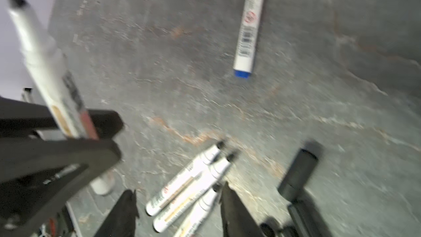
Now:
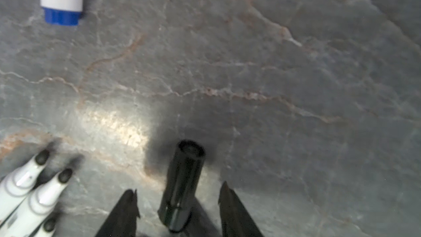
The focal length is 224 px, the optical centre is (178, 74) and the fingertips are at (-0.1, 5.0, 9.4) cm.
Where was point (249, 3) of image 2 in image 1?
[345, 69]
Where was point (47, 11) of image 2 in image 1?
[235, 71]
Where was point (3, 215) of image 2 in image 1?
[195, 174]
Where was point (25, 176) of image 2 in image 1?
[210, 153]
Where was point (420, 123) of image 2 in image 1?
out of view
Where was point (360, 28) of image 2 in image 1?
out of view
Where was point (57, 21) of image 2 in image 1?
[239, 75]
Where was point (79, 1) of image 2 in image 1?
[250, 68]
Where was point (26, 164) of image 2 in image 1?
[211, 147]
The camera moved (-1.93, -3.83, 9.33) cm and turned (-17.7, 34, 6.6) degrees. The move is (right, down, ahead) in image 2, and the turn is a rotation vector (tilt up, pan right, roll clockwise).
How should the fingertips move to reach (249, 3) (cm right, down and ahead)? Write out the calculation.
In image 1: (345, 69)
Lens distortion: small
Corrected for the turn = (345, 69) rotated by (17.7, -34, -6.6) degrees = (187, -6)
Shift in x = 187 - 249 = -62 px
Pixels from centre = 187 - 178 = 9 px
Depth = (focal length * move right - pixels from centre * move ahead) / shift = (224 * (-1.93) - 9 * 9.33) / (-62) = (-432.32 - 83.97) / (-62) = -516.29 / (-62) = 8.3 cm
Right of the camera = (x - centre x) * depth / focal length = (249 - 178) * 8.3 / 224 = 2.6 cm
Down from the camera = (y - centre y) * depth / focal length = (3 - 74) * 8.3 / 224 = -2.6 cm
Offset = (right, down, depth) - fingertips = (2.6, -2.6, 8.3) - (-0.1, 5.0, 9.4) = (2.7, -7.6, -1.1) cm
Between the fingers? no
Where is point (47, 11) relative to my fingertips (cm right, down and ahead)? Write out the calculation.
In image 1: (235, 71)
Lens distortion: small
Corrected for the turn = (235, 71) rotated by (17.7, -34, -6.6) degrees = (91, -3)
Shift in x = 91 - 47 = 44 px
Pixels from centre = 91 - 178 = -87 px
Depth = (focal length * move right - pixels from centre * move ahead) / shift = (224 * (-1.93) - (-87) * 9.33) / 44 = (-432.32 - (-811.71)) / 44 = 379.39 / 44 = 8.6 cm
Right of the camera = (x - centre x) * depth / focal length = (47 - 178) * 8.6 / 224 = -5.0 cm
Down from the camera = (y - centre y) * depth / focal length = (11 - 74) * 8.6 / 224 = -2.4 cm
Offset = (right, down, depth) - fingertips = (-5.0, -2.4, 8.6) - (-0.1, 5.0, 9.4) = (-4.9, -7.4, -0.8) cm
Between the fingers? no
